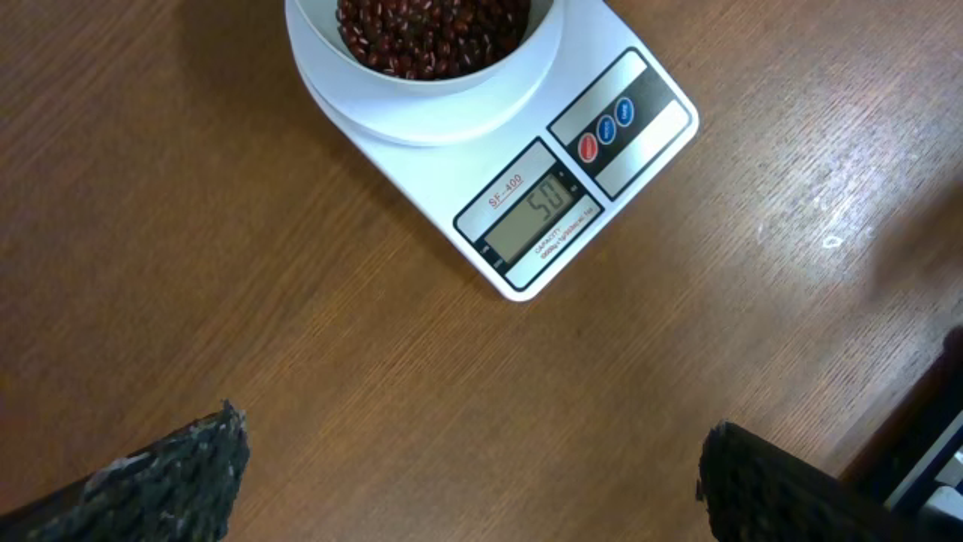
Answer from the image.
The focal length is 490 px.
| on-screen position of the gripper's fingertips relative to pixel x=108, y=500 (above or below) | above |
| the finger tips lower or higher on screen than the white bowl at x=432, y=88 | lower |
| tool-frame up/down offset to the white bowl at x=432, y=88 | up 5.1 cm |
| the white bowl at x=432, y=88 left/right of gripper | left |
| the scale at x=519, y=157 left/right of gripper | right |
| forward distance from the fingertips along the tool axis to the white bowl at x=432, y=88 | 15.1 cm |
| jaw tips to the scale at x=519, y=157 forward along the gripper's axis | 19.9 cm |
